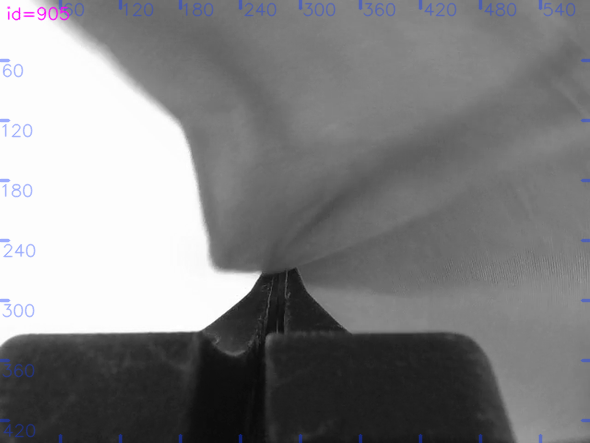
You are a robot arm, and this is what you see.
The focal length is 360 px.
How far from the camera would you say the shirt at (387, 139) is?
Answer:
Approximately 12.5 centimeters
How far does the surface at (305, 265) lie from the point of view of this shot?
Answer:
Approximately 15.5 centimeters
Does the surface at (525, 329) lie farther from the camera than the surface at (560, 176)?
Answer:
Yes
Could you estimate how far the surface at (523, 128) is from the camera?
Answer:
Approximately 12.2 centimeters
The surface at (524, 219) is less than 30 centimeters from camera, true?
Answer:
Yes
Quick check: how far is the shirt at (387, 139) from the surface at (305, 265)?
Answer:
Approximately 6.2 centimeters
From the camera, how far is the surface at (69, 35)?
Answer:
Approximately 11.2 centimeters
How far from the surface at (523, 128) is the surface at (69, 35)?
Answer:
Approximately 15.1 centimeters
